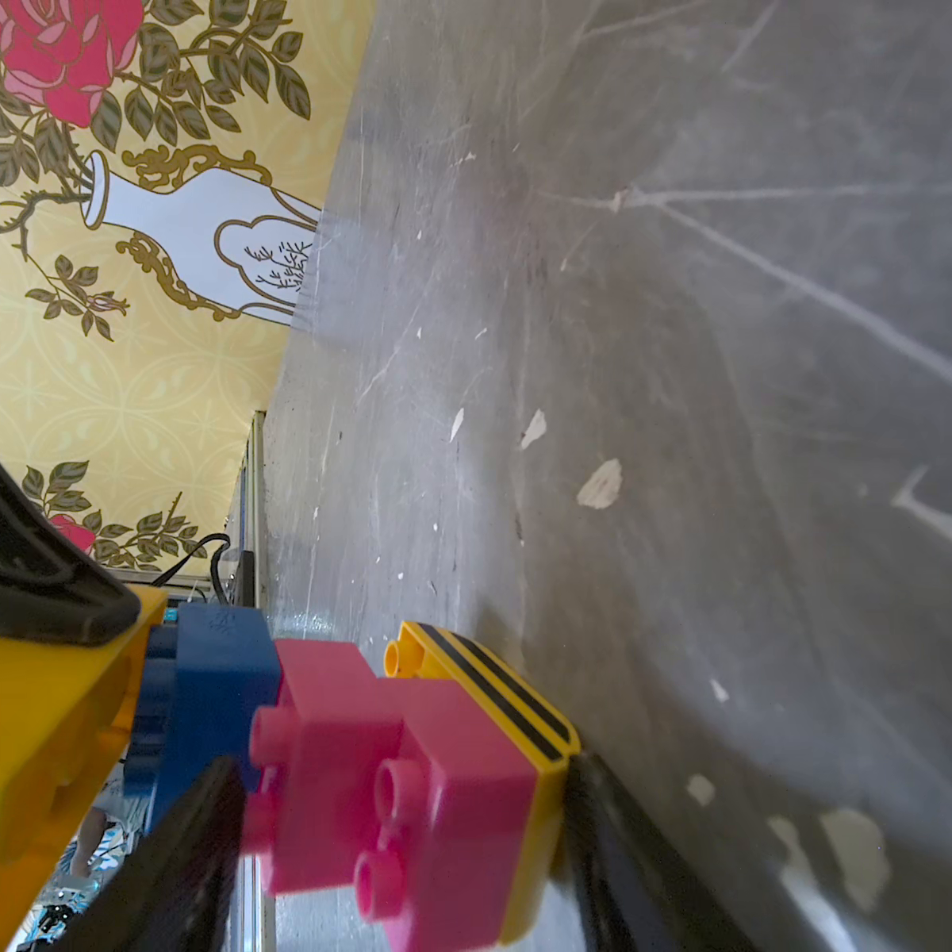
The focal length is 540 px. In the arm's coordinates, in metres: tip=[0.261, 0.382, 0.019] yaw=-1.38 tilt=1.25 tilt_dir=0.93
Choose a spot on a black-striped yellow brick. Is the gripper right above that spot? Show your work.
Black-striped yellow brick: at (495, 702)
Going straight down, the gripper lands at: (402, 785)
Gap right in the image ≈ 0.011 m
Gap up in the image ≈ 0.014 m
Image right, in the arm's axes = (cos(yaw), sin(yaw)) = (cos(-1.38), sin(-1.38)) = (0.190, -0.982)
Image up, in the arm's axes = (-sin(yaw), cos(yaw)) = (0.982, 0.190)
Move = gap right × image right + gap up × image up = 0.011 × (0.190, -0.982) + 0.014 × (0.982, 0.190) = (0.016, -0.008) m
Target = tip + move = (0.261, 0.382) + (0.016, -0.008) = (0.277, 0.374) m
Length of the move = √(0.016² + (-0.008)²) = 0.018 m
Lined up (within 0.02 m)? 0.018 < 0.02, so yes
